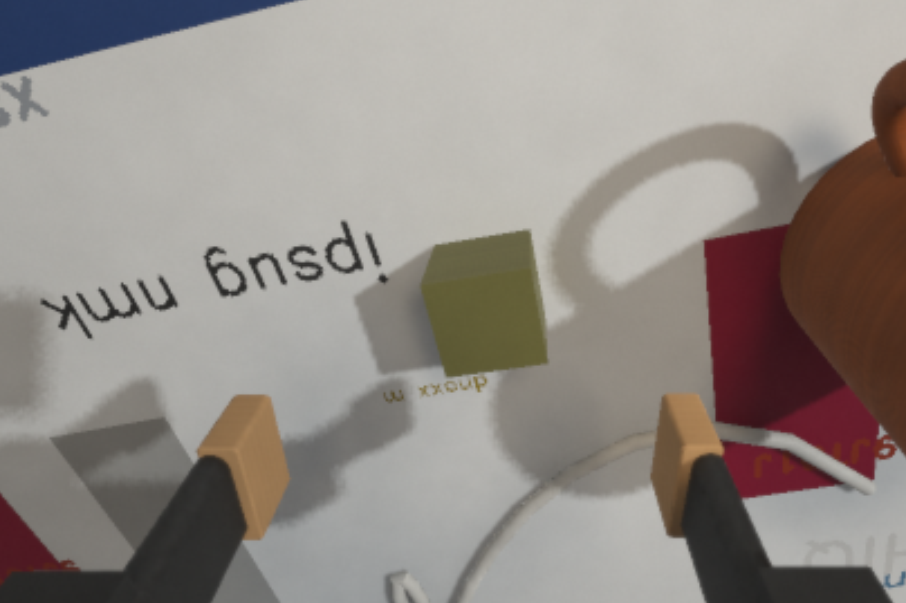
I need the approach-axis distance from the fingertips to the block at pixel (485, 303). I'd say 0.059 m.
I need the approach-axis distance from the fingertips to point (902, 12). I'd say 0.089 m.
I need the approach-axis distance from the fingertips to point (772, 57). I'd say 0.090 m.
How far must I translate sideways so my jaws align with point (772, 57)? Something like 0.087 m to the right.
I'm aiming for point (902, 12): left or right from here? Looks like right.
